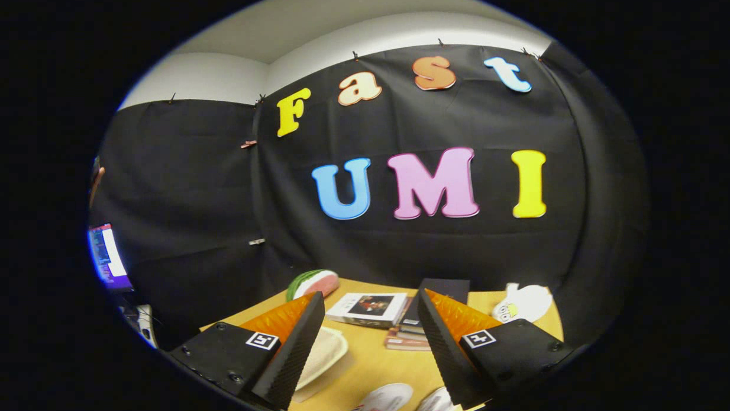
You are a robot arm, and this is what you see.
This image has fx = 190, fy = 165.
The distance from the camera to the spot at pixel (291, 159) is 107.6 centimetres.
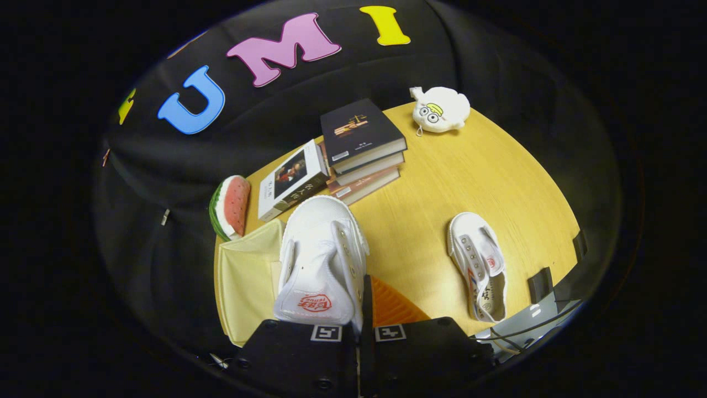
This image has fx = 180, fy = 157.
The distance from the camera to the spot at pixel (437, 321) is 6.3 centimetres.
